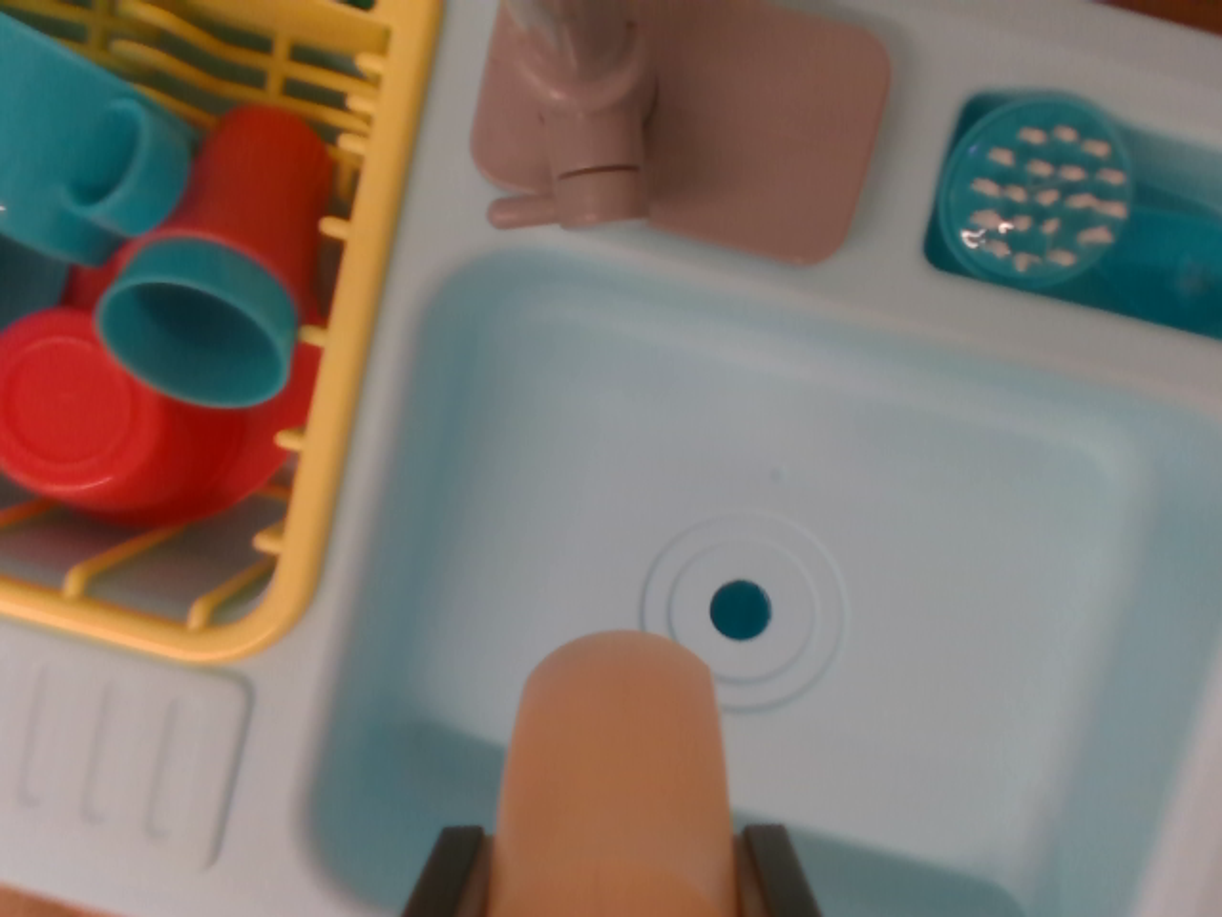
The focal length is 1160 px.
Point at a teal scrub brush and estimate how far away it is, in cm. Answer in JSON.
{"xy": [1037, 188], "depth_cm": 25.7}
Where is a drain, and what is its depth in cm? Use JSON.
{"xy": [741, 612], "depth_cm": 34.0}
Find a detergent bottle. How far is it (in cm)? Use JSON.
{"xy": [615, 782], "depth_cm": 14.3}
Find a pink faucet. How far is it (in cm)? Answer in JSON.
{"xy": [581, 117], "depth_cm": 21.3}
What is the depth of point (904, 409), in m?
0.331
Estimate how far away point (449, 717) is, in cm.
34.5
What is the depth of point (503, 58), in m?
0.246
